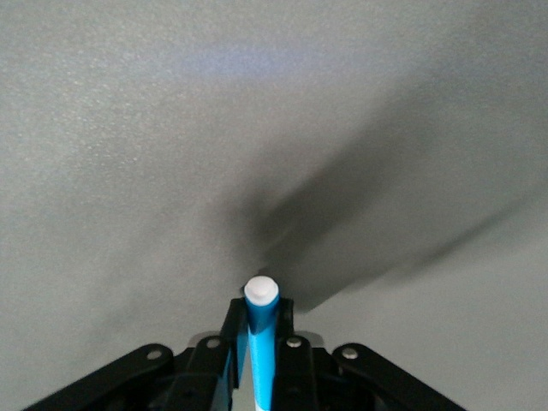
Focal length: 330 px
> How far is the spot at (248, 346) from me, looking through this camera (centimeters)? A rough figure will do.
I'd estimate 17 cm.
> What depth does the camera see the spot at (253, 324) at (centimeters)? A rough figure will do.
Around 15 cm.
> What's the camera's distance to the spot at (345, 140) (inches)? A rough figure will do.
Roughly 5 in.
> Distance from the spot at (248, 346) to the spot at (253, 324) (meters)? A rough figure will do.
Somewhere around 0.03 m.
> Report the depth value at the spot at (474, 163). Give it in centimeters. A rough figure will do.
Around 12 cm.
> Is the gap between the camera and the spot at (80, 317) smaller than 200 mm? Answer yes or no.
yes
